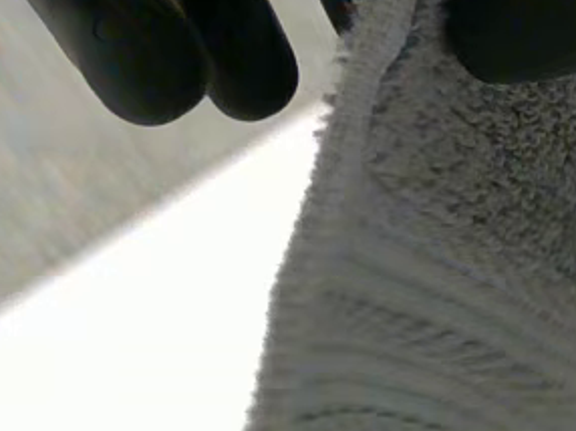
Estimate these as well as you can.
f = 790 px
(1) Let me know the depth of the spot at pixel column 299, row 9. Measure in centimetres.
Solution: Estimated at 65.3 cm.
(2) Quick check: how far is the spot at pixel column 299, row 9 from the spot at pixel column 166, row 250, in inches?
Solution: About 9.0 in apart.
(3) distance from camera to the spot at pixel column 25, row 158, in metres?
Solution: Roughly 0.631 m.
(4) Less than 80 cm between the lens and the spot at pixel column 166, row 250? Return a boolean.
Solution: True
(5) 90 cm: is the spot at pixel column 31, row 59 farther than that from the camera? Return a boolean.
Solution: False
